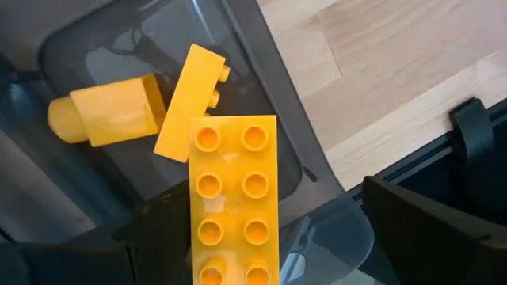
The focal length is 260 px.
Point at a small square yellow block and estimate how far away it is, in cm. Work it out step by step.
Position in the image: (120, 108)
Edges: (113, 83), (125, 139)
Size in the image = sqrt((125 - 113)^2 + (139 - 83)^2) = 57 px
True size ≈ 3.3 cm
Distance from the camera = focal length * true size / size in the image = 260 * 3.3 / 57 = 15.1 cm
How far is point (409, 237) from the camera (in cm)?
7.7
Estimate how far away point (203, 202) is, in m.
0.093
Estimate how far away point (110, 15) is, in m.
0.164
